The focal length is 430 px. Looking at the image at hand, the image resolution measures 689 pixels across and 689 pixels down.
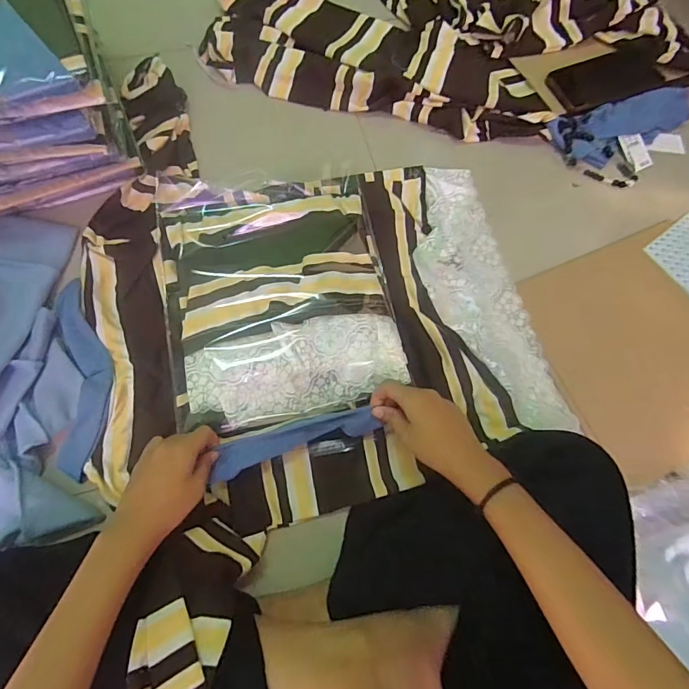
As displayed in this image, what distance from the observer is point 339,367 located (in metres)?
0.490

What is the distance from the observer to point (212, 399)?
459mm

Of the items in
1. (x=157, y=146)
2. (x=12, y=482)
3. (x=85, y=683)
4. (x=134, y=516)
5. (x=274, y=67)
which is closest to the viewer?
(x=85, y=683)

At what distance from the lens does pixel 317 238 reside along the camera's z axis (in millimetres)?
533

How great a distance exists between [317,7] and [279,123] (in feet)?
0.705

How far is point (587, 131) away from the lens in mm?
619

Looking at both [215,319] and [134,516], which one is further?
[215,319]

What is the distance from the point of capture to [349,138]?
23.53 inches

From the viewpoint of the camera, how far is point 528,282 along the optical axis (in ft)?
2.133

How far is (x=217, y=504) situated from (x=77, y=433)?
6.65 inches

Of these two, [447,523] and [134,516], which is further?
[447,523]

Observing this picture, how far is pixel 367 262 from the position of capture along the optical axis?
0.533 metres

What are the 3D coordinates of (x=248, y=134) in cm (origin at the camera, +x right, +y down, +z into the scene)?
(-13.9, -30.3, 57.9)

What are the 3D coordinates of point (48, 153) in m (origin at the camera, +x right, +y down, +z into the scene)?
(-0.320, -0.207, 0.416)

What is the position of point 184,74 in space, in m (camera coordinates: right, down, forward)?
(-0.234, -0.395, 0.571)

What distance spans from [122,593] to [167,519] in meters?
0.058

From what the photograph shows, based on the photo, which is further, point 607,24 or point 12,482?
point 607,24

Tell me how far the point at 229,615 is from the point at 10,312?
1.317 ft

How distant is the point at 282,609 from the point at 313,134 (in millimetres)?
575

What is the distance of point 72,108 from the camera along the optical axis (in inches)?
15.31

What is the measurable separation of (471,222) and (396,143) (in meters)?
0.158

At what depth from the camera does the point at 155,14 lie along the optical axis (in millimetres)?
604

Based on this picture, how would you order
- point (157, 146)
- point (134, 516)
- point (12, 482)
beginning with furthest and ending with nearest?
point (157, 146), point (12, 482), point (134, 516)
